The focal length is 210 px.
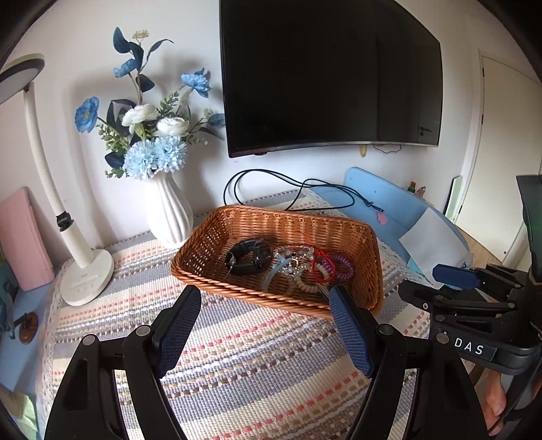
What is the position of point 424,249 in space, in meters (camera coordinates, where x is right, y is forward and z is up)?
(0.275, 0.287, -0.032)

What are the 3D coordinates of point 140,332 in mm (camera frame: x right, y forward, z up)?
(-53, 68, -43)

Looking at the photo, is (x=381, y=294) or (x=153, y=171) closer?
(x=381, y=294)

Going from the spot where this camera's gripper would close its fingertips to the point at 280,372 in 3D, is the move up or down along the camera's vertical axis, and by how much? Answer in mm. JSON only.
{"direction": "down", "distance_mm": 136}

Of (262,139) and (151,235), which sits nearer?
(262,139)

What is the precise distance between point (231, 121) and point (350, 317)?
0.348 m

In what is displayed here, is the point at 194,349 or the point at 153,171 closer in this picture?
the point at 194,349

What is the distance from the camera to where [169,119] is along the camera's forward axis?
0.900 feet

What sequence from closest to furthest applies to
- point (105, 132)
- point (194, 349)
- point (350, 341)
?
point (350, 341) → point (194, 349) → point (105, 132)

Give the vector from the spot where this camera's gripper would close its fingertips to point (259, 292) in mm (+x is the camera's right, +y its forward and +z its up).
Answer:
(-7, 105, -37)

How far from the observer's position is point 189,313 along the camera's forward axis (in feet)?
0.318

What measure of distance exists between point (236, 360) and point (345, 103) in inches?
20.89

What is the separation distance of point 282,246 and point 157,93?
1.301ft

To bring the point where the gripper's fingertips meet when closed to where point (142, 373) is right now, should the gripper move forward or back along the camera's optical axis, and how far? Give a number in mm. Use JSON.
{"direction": "back", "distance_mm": 82}

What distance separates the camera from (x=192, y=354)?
0.228 m

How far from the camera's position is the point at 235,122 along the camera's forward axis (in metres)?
0.328

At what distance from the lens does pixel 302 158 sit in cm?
54.9

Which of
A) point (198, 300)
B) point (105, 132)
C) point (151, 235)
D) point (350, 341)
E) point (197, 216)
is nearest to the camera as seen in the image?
point (350, 341)

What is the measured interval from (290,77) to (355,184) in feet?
1.189

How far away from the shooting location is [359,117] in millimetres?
426

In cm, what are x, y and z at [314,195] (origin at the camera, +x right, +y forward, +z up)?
(13.2, 55.6, 9.7)

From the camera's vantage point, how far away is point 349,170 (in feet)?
1.860

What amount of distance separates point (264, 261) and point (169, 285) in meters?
0.172

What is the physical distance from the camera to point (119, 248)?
1.303ft

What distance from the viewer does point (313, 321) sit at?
267 millimetres

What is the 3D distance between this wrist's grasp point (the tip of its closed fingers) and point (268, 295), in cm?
10.9

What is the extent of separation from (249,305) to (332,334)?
0.420 ft
